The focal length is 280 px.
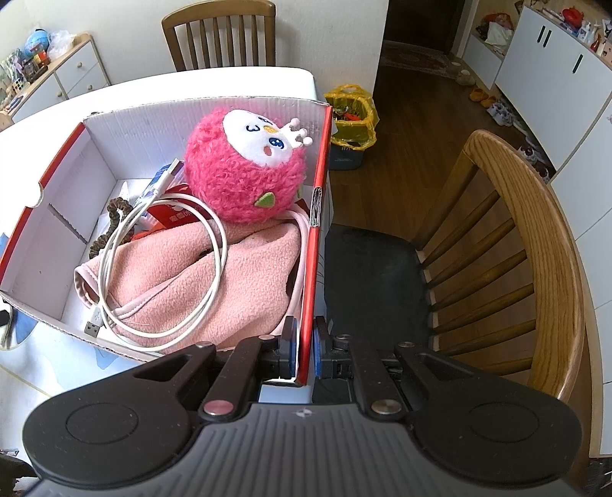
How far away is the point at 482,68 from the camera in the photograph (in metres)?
1.695

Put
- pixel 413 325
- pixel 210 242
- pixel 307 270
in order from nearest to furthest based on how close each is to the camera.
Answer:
1. pixel 307 270
2. pixel 210 242
3. pixel 413 325

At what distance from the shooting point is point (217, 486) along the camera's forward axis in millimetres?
33

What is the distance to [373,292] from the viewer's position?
62.1cm

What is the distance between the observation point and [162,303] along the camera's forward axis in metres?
0.185

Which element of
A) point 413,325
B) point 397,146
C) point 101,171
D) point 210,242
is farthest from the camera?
point 397,146

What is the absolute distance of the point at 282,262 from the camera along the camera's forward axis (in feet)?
0.656

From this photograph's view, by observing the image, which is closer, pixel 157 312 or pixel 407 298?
pixel 157 312

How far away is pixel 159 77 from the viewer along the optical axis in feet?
1.446

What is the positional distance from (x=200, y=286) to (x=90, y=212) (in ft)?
0.672

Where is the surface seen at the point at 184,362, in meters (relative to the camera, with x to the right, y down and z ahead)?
(-0.036, 0.033, 0.078)

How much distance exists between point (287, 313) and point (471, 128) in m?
1.925

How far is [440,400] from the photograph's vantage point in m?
0.056

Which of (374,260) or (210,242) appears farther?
(374,260)

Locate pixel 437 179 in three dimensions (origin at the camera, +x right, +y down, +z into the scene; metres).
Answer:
(0.652, -0.370, 1.258)

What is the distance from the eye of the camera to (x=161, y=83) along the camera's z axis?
0.426 metres

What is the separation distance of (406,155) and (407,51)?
156.3 cm

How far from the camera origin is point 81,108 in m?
0.419

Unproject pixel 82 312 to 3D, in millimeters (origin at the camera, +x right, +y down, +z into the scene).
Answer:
(-232, 61, 230)

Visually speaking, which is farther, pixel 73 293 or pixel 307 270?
pixel 73 293

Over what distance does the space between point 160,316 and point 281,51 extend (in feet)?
3.896

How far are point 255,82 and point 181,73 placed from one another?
17.5 centimetres

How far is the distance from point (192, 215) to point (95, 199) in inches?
6.85
